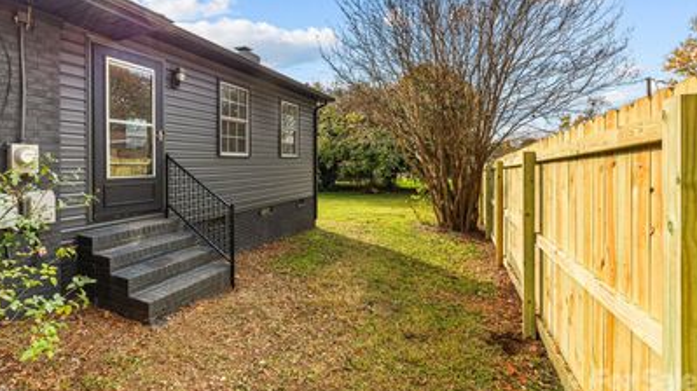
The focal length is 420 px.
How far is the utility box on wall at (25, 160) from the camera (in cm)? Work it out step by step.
Opposite edges: (7, 158), (39, 158)
True size ≈ 29.1 cm
Size in pixels = 39 - 7 = 32 px
Depth = focal length · true size / size in pixels = 420 · 29.1 / 32 = 381.9 cm
